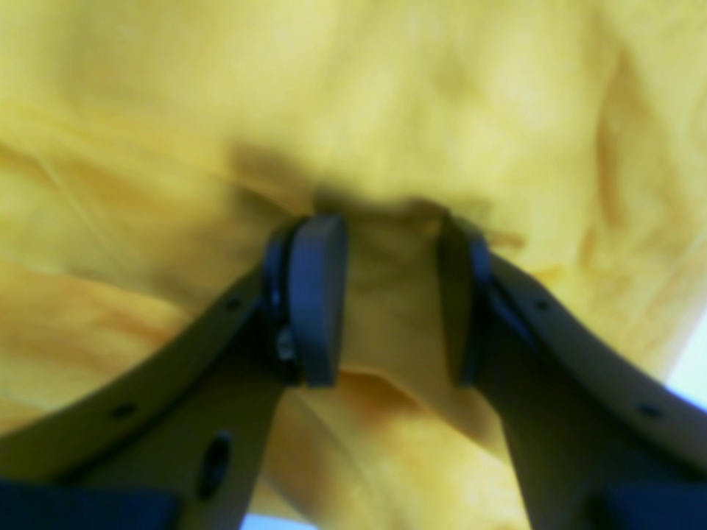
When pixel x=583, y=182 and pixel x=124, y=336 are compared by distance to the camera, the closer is pixel x=583, y=182.
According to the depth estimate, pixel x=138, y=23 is 107mm from the camera.
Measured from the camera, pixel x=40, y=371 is 122mm away.
